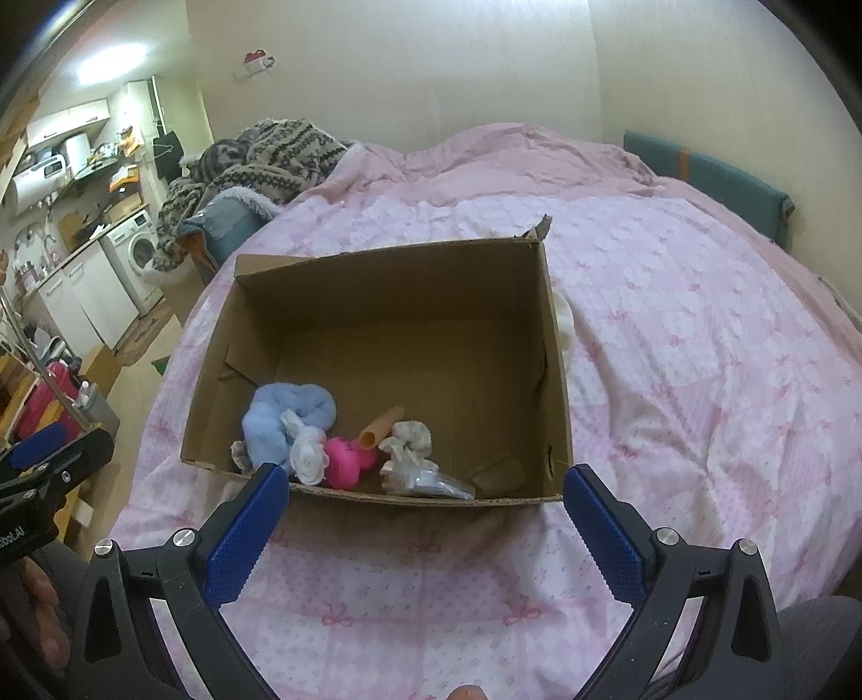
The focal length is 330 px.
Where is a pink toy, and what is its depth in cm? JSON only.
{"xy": [351, 457], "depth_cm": 24.9}
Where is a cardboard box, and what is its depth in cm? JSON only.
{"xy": [444, 331], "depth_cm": 32.4}
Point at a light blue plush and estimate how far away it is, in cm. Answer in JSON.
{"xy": [268, 443], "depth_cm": 23.9}
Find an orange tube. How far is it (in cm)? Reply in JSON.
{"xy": [378, 428], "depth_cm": 25.6}
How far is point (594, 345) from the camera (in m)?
0.344
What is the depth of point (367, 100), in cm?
118.2
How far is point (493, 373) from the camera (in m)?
0.296
